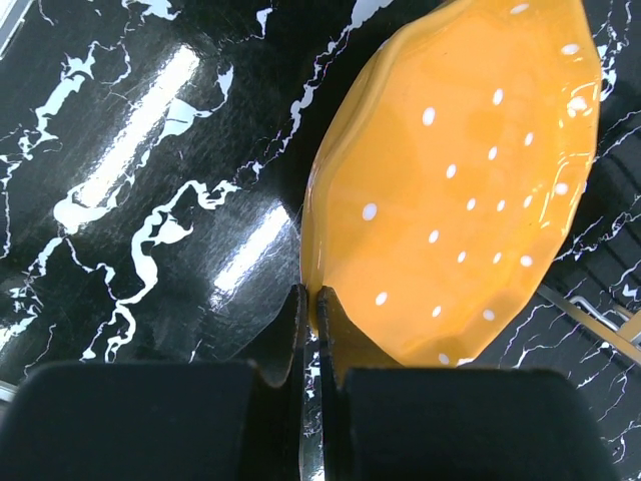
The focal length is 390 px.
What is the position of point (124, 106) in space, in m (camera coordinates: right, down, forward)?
(-0.096, -0.067, 0.188)

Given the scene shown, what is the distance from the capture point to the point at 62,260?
0.697 ft

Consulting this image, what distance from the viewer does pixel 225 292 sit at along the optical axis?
0.238m

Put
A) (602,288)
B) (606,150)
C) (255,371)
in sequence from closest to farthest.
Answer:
(255,371), (606,150), (602,288)

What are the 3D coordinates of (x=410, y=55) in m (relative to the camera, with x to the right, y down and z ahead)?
(0.038, -0.082, 0.169)

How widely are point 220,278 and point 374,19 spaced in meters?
0.163

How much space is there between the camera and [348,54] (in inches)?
7.71

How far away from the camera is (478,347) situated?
9.14 inches

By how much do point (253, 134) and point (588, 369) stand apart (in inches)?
13.08

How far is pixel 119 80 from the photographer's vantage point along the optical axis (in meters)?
0.183

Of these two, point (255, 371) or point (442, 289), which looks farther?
point (442, 289)

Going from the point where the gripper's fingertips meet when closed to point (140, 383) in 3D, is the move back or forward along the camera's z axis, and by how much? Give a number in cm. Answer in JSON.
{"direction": "back", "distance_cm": 11.7}

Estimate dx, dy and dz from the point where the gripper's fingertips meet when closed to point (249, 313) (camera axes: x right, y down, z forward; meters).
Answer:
(-0.044, 0.024, 0.098)

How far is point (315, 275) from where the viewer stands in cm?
15.1

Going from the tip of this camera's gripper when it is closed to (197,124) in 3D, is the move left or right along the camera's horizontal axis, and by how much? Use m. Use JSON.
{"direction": "left", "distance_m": 0.061}

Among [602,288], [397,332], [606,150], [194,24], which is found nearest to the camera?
[194,24]

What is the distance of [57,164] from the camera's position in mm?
193

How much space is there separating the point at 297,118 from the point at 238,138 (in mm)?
33

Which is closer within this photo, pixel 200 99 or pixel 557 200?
pixel 200 99

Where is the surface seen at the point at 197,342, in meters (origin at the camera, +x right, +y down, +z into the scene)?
(-0.079, 0.063, 0.249)

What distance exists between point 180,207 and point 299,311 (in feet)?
0.426

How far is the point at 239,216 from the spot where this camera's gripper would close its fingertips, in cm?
9.1

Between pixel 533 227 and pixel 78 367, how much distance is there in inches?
10.02

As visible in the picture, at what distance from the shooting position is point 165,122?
19.4 cm

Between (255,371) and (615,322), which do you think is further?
(615,322)

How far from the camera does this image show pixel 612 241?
0.276 m

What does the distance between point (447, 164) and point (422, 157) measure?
0.061 feet
